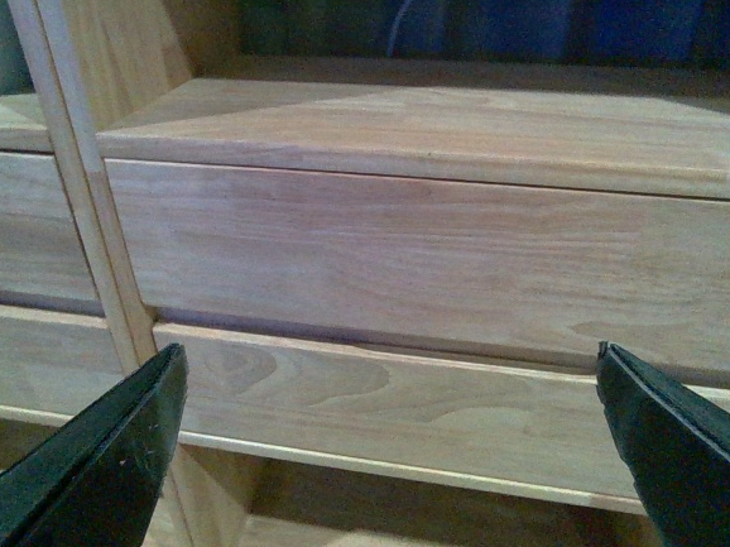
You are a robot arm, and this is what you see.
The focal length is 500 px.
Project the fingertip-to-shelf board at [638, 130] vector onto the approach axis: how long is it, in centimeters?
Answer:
27.2
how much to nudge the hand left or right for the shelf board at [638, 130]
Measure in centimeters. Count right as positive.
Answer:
19.7
